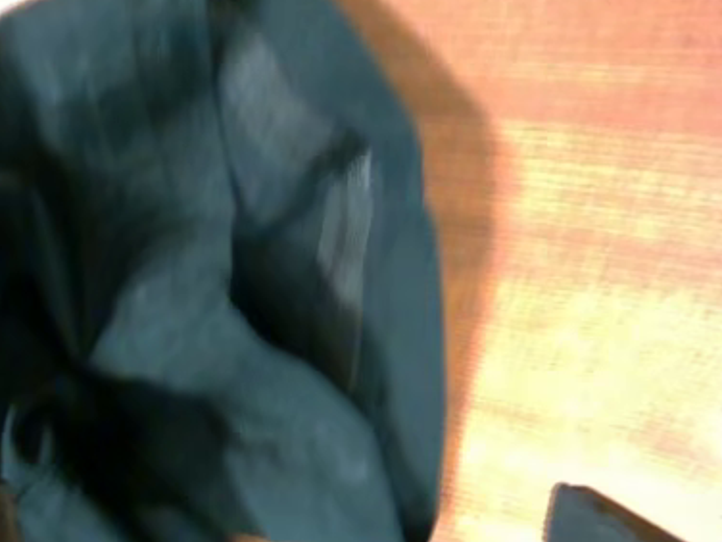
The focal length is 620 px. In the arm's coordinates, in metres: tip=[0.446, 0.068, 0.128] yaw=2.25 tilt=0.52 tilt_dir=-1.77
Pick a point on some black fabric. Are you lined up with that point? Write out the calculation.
Black fabric: pixel (73, 289)
Where the gripper would land: (422, 375)
Offset right in the image ≈ -0.119 m
Offset up in the image ≈ 0.028 m
Image right, in the arm's axes = (cos(yaw), sin(yaw)) = (cos(2.25), sin(2.25)) = (-0.628, 0.778)
Image up, in the arm's axes = (-sin(yaw), cos(yaw)) = (-0.778, -0.628)
Move = offset right · image right + offset up · image up = -0.119 · (-0.628, 0.778) + 0.028 · (-0.778, -0.628) = (0.053, -0.110) m
New position = tip + move = (0.446, 0.068) + (0.053, -0.110) = (0.499, -0.042) m
Length of the move = √(0.053² + (-0.110)²) = 0.122 m
Lined up (within 0.02 m)? 0.122 ≥ 0.02, so no
